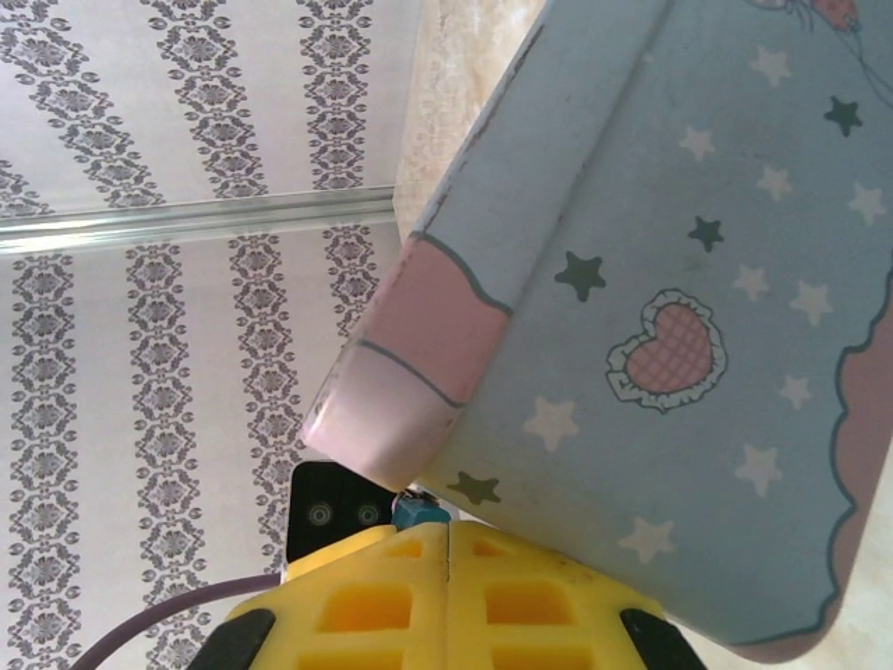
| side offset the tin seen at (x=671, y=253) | right 3.6 cm |
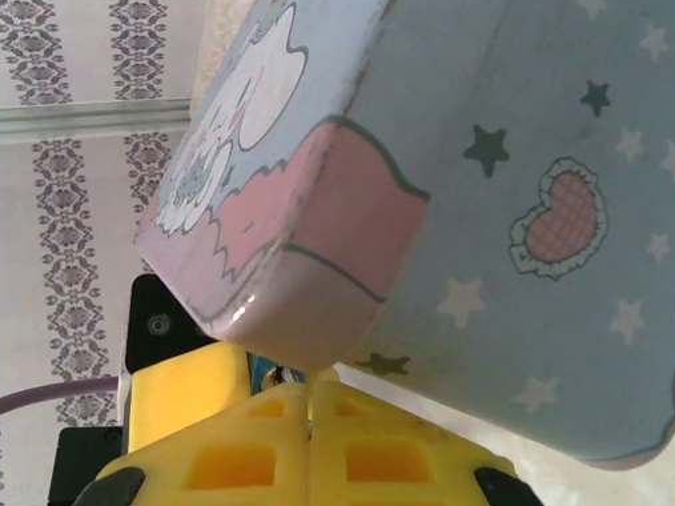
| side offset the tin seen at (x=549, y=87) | right 3.2 cm |
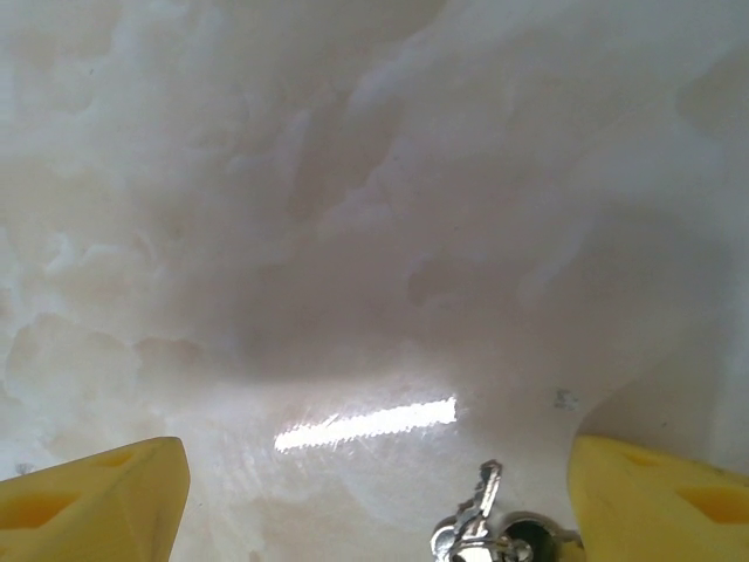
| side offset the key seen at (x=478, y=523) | right 2.3 cm |
